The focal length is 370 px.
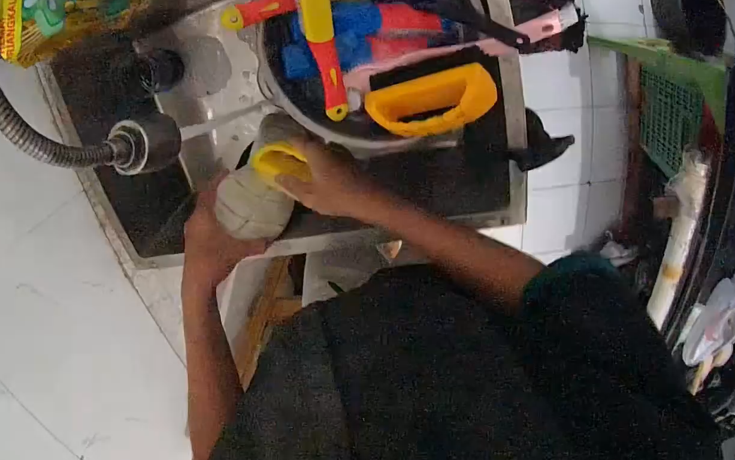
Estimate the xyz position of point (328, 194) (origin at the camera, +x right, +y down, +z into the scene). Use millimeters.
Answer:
(-43, -40, 410)

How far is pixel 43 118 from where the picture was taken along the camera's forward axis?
0.369 metres

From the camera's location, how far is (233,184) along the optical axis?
1.487ft

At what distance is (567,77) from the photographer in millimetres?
1023

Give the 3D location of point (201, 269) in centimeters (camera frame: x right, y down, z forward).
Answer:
(-18.2, 4.4, 37.6)

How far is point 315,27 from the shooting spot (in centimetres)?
28.6

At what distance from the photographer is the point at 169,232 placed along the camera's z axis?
21.76 inches

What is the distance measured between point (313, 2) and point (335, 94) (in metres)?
0.089

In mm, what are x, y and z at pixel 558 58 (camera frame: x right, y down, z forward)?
(648, -536, 983)

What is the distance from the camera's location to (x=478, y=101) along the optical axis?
276 mm

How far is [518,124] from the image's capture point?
0.374 m

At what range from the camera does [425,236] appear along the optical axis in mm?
384

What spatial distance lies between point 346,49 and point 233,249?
255 mm

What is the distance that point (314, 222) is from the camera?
1.670 feet
